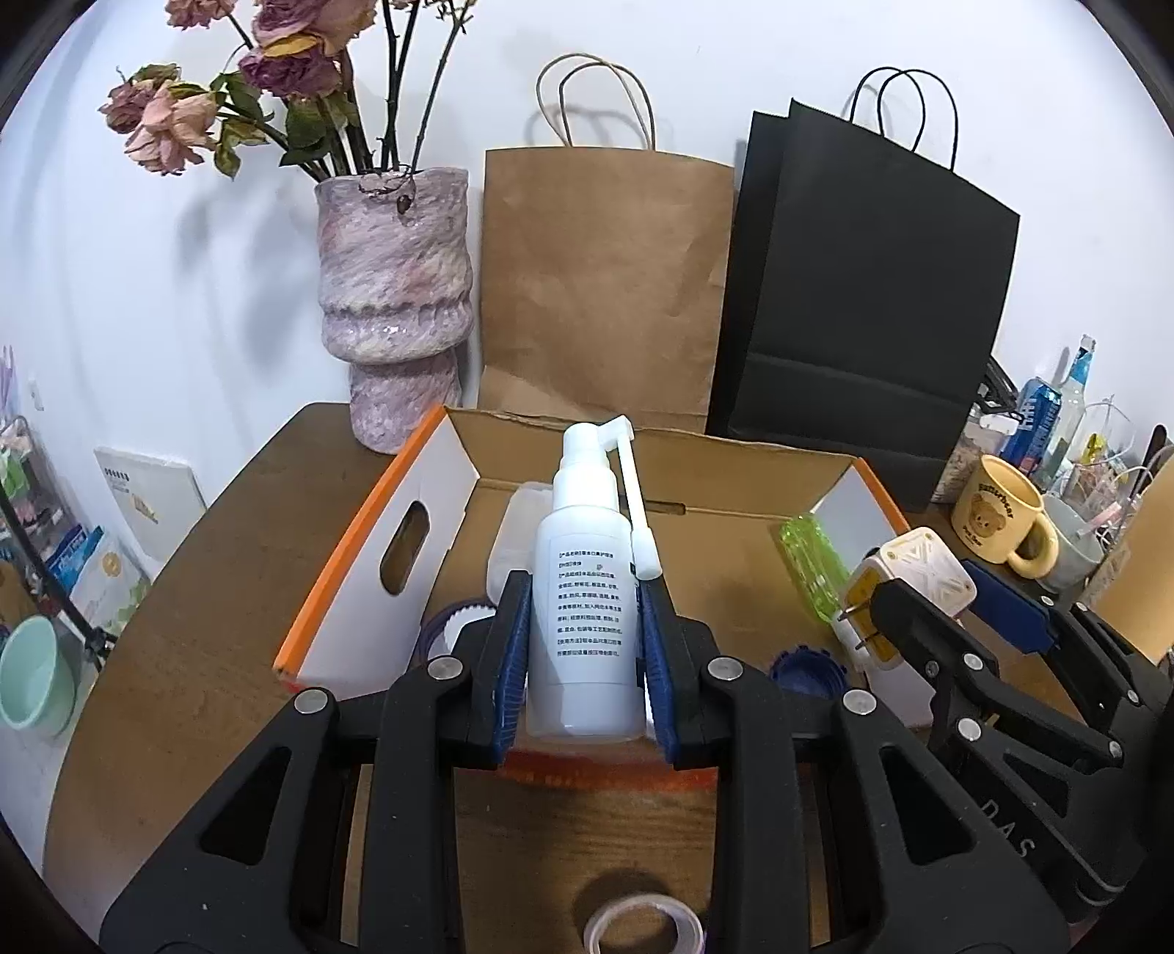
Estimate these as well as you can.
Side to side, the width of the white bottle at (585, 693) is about 2.5 centimeters.
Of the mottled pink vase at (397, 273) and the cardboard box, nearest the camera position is the mottled pink vase.
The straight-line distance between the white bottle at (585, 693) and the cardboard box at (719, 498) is 27.5 centimeters.
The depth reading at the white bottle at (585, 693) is 8.7 centimeters.
